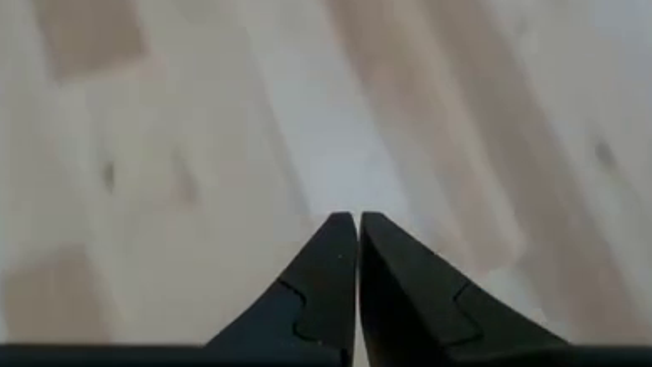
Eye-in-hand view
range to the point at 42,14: 245 mm
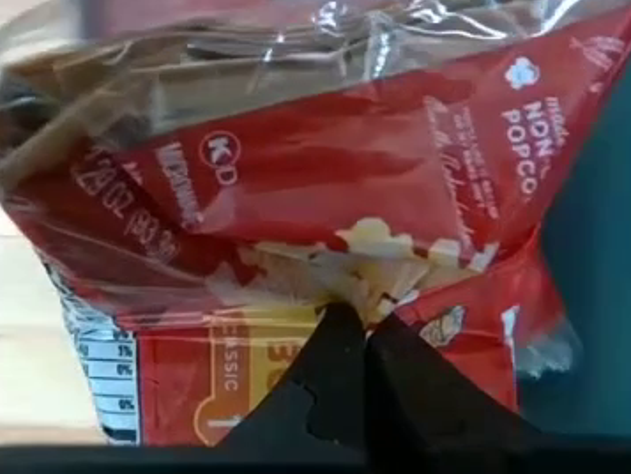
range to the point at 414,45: 98 mm
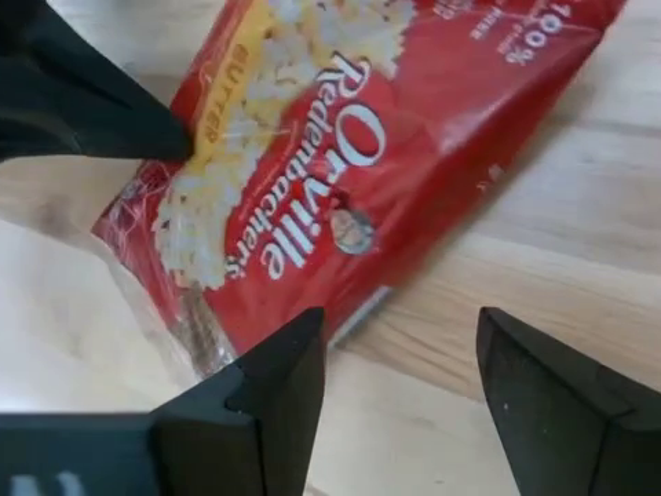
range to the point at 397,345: 129 mm
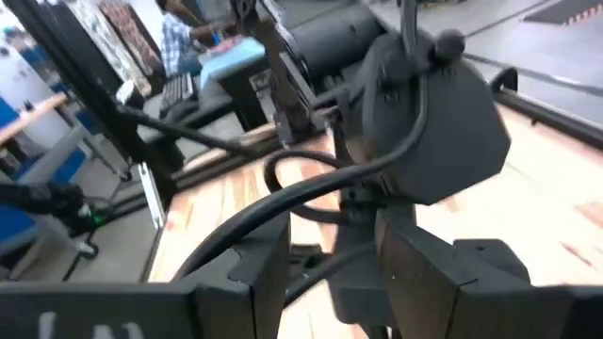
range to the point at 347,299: 177 mm
